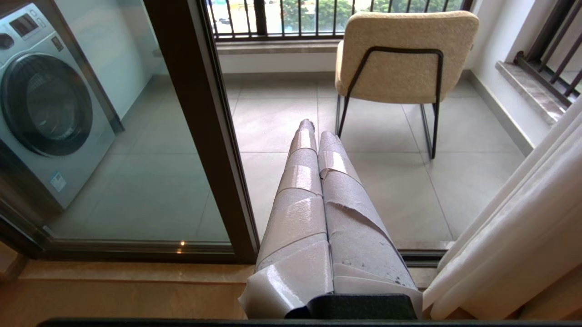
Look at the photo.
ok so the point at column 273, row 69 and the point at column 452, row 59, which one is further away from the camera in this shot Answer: The point at column 273, row 69.
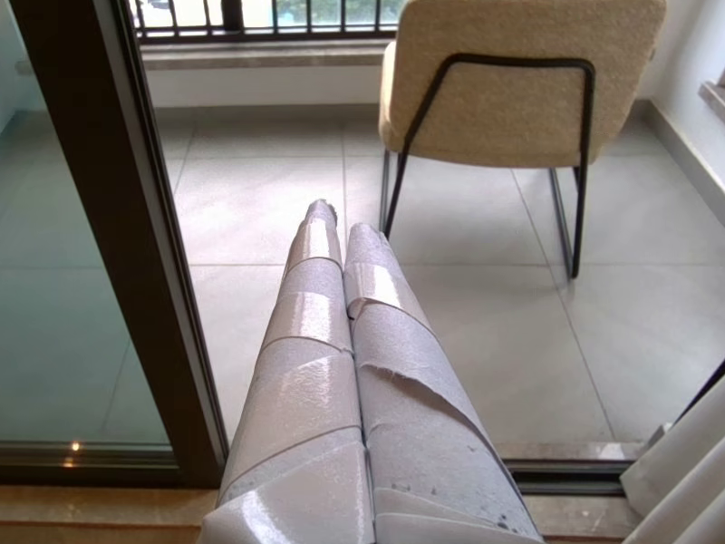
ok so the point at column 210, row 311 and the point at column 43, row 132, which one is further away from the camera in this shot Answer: The point at column 210, row 311.
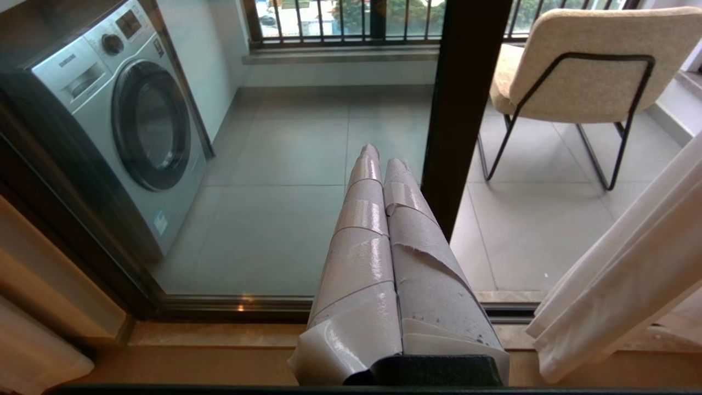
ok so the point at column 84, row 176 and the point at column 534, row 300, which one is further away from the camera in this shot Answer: The point at column 534, row 300.
